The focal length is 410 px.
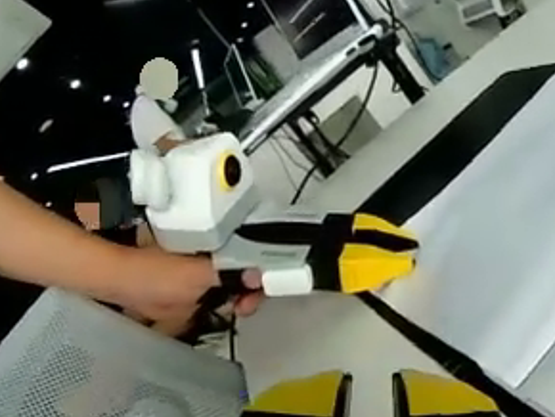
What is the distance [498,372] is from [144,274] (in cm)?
24.8

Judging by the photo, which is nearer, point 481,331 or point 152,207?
point 481,331

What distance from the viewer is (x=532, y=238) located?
0.178m

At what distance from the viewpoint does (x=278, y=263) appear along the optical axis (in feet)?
0.860

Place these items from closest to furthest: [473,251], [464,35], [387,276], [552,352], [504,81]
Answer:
1. [552,352]
2. [473,251]
3. [387,276]
4. [504,81]
5. [464,35]

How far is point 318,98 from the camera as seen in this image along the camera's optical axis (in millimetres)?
564

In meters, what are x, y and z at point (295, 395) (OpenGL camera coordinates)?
(0.003, -0.047, -0.094)

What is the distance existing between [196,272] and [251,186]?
0.078m

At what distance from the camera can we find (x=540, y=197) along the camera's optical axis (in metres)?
0.199

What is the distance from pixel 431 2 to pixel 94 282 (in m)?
3.785

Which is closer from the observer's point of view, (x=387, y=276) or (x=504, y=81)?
(x=387, y=276)

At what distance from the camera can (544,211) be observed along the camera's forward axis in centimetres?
18.7

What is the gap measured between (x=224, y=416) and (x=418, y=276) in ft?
0.569

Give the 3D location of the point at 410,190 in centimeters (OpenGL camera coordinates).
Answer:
(12.0, 1.7, -35.3)

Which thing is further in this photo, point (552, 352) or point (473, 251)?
point (473, 251)

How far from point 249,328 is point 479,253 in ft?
0.772

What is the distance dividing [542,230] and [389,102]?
6.538ft

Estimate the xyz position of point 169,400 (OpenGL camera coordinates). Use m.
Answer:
(-0.084, -0.137, -0.263)

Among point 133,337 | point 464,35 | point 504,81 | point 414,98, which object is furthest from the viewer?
point 464,35

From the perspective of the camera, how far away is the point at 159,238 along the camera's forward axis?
0.286 meters

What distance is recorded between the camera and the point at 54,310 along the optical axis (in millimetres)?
273

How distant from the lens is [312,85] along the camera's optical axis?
1.709 ft

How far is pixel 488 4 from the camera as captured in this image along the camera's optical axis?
8.244ft
